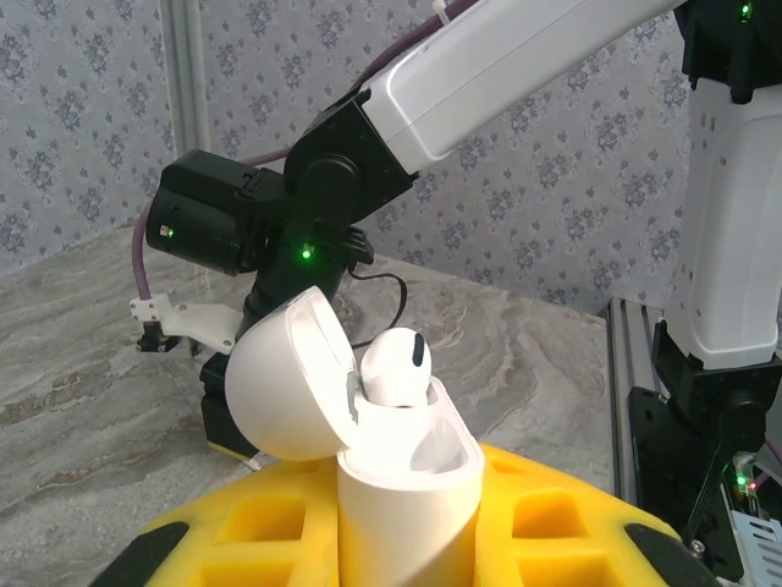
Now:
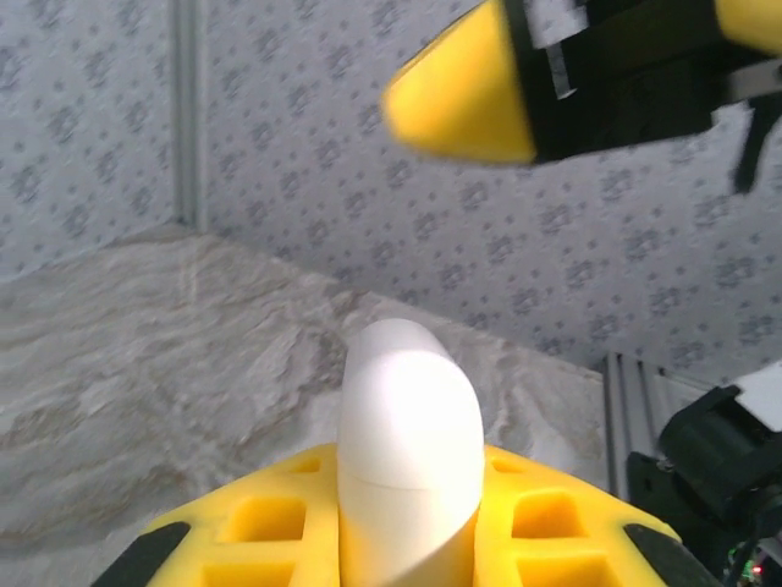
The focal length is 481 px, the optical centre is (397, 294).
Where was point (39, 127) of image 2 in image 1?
[48, 113]
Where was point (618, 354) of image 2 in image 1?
[622, 299]
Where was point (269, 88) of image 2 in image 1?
[264, 60]
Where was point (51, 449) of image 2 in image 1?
[89, 406]
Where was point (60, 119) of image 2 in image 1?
[67, 103]
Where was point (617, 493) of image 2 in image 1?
[619, 424]
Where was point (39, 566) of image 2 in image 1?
[90, 501]
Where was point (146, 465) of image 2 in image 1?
[175, 416]
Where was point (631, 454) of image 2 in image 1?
[633, 389]
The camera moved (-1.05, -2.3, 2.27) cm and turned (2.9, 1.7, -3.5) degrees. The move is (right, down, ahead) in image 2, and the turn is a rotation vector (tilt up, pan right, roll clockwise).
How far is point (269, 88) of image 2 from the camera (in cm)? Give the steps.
In image 1: (264, 60)
Lens distortion: small
Without the rotation = (264, 60) rotated by (-2.9, -1.7, 3.5) degrees = (265, 80)
Disparity in y = 80 − 88 = -8 px, too small to triangulate
Depth by eye ≈ 71.9 cm
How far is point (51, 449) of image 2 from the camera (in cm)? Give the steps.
In image 1: (89, 406)
Lens distortion: small
Without the rotation = (89, 406) rotated by (-2.9, -1.7, 3.5) degrees = (57, 414)
Disparity in y = 414 − 449 = -35 px
Pixels from centre = 414 − 294 = 120 px
Depth = (focal length × move down − pixels from centre × move ahead) ÷ disparity = (481 × (-2.3) − 120 × 2.27) ÷ (-35) = (-1106.3 − 272.4) ÷ (-35) = -1378.7 ÷ (-35) = 39.4 cm
